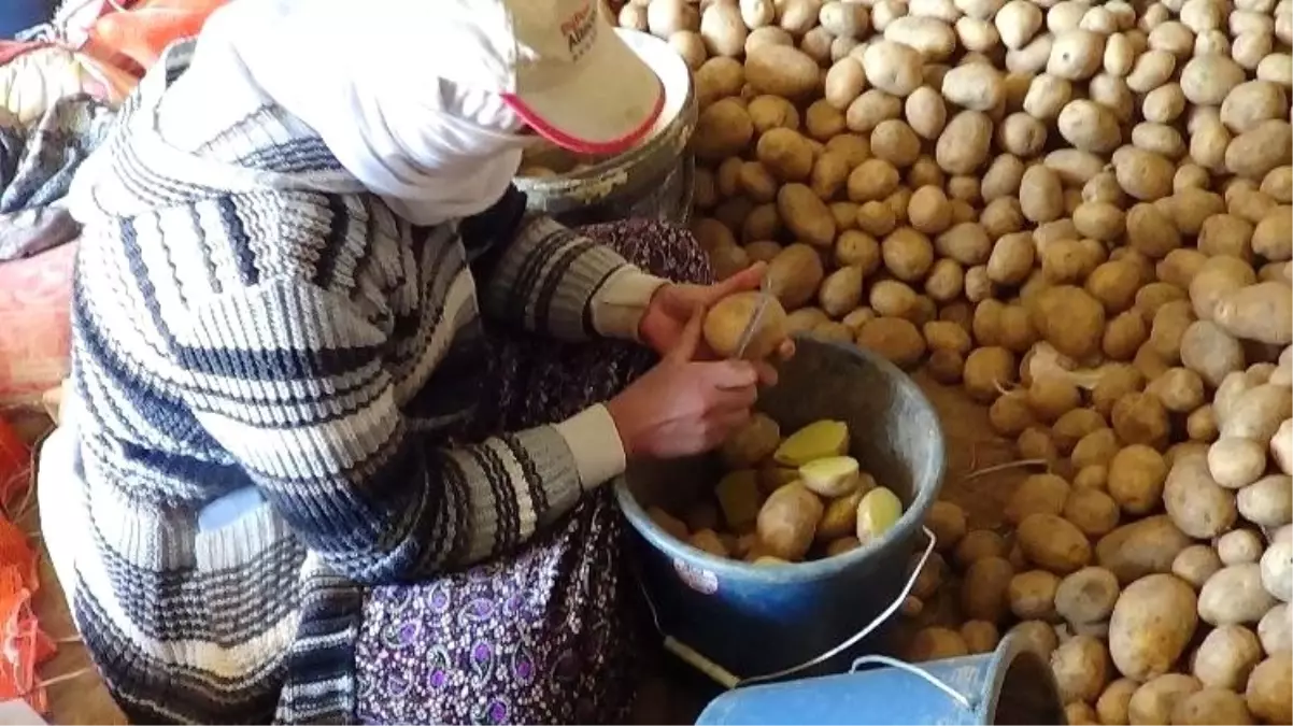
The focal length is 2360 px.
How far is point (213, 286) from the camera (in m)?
1.751
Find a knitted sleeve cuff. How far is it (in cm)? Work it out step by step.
Position in the image: (594, 444)
Edge pixels: (583, 410), (606, 481)
Apparent size = sqrt((606 - 583)^2 + (481 - 410)^2) = 75 px
Physical size: about 6.2 cm
Distance from the camera = focal length * physical size / apparent size = 2360 * 6.2 / 75 = 195.1 cm
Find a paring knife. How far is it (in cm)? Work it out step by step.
Position in the image: (755, 316)
Edge pixels: (738, 357), (767, 275)
Apparent size = sqrt((767 - 738)^2 + (357 - 275)^2) = 87 px
Physical size: about 7.4 cm
Distance from the camera = focal length * physical size / apparent size = 2360 * 7.4 / 87 = 200.7 cm
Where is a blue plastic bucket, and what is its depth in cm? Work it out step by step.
Position in the image: (906, 694)
Edge pixels: (701, 714), (1053, 683)
Apparent size = sqrt((1053 - 701)^2 + (714 - 683)^2) = 353 px
Physical size: about 27.1 cm
Distance from the camera = focal length * physical size / apparent size = 2360 * 27.1 / 353 = 181.2 cm
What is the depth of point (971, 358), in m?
2.383
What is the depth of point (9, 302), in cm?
241.6
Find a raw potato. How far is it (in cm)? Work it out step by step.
Position in the image: (1151, 625)
Edge pixels: (1128, 677), (1175, 577)
Apparent size = sqrt((1175 - 1128)^2 + (677 - 577)^2) = 110 px
Physical size: about 9.5 cm
Distance from the camera = focal length * physical size / apparent size = 2360 * 9.5 / 110 = 203.8 cm
